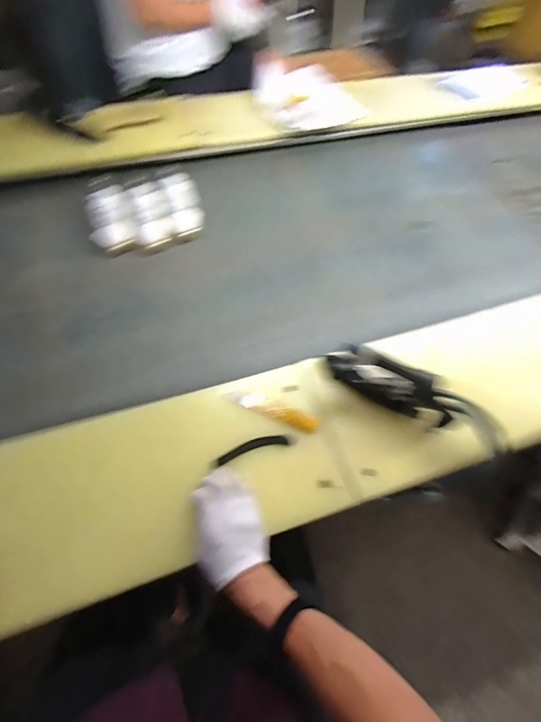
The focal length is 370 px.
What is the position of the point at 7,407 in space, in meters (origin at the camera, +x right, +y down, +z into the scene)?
(-0.527, 0.094, 0.731)

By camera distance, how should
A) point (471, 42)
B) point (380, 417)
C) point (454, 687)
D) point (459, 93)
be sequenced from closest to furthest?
point (380, 417) < point (454, 687) < point (459, 93) < point (471, 42)

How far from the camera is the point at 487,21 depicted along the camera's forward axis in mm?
1491

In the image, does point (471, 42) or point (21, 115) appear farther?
point (471, 42)

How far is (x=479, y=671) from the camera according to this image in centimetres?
105.4

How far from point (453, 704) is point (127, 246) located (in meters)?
1.539

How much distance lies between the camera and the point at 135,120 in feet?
3.484

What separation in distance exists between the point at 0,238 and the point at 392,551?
1594mm

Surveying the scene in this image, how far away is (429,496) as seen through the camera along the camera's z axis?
4.140ft

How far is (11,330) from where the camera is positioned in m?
0.759

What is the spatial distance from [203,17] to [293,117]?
0.513 m

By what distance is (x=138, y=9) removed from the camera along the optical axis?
113.0 centimetres

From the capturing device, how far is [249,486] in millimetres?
562

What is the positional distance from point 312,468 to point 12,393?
0.609m

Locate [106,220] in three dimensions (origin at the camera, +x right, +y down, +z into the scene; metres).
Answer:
(-0.396, -0.341, 0.884)

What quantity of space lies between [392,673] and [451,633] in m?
1.046

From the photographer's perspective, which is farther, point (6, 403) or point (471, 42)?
point (471, 42)

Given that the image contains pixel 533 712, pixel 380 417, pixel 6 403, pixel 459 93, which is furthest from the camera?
pixel 459 93

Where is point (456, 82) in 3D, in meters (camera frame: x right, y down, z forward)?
(0.656, -0.980, 1.286)

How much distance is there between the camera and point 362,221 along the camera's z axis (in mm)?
1034

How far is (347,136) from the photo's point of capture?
1.163 meters

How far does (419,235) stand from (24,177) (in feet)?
3.533

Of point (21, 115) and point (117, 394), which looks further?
point (21, 115)
